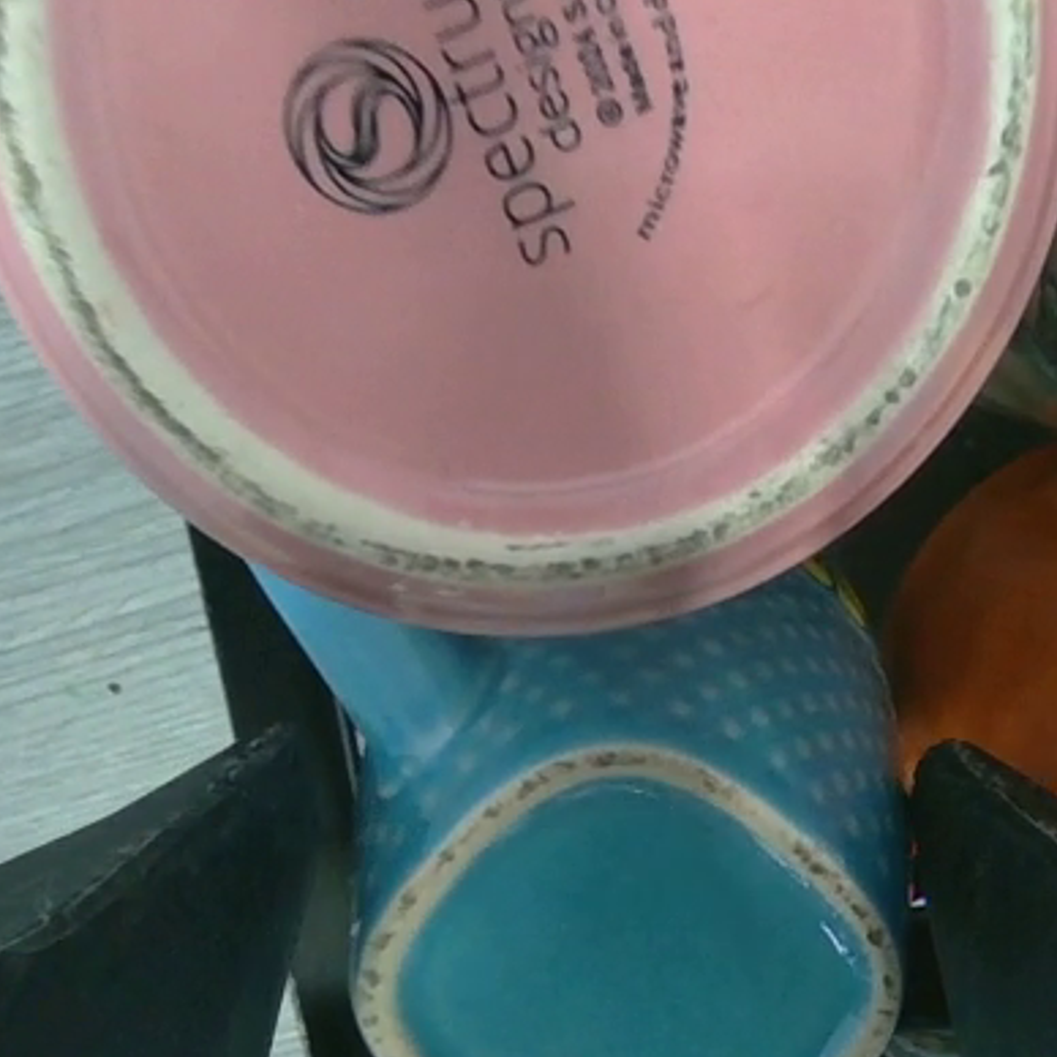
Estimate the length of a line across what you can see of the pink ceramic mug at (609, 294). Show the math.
Real span ≈ 7.7 cm
Edges: (6, 294), (1028, 294)
Apparent span = 1028 - 6 = 1022 px
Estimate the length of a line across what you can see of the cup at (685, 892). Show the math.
Real span ≈ 5.6 cm
Edges: (357, 894), (901, 891)
Apparent span = √((901 - 357)² + (894 - 891)²) = 544 px
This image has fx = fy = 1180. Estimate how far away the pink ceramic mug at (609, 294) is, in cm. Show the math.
Distance from the camera = focal length × real span / apparent span = 1180 × 7.7 / 1022 = 8.9 cm
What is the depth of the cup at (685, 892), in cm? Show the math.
Distance from the camera = focal length × real span / apparent span = 1180 × 5.6 / 544 = 12.1 cm
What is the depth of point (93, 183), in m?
0.083
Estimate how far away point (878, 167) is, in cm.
8.4
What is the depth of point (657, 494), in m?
0.091
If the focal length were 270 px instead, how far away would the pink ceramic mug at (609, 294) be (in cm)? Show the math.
Distance from the camera = focal length × real span / apparent span = 270 × 7.7 / 1022 = 2.0 cm
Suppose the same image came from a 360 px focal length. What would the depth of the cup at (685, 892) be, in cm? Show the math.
Distance from the camera = focal length × real span / apparent span = 360 × 5.6 / 544 = 3.7 cm
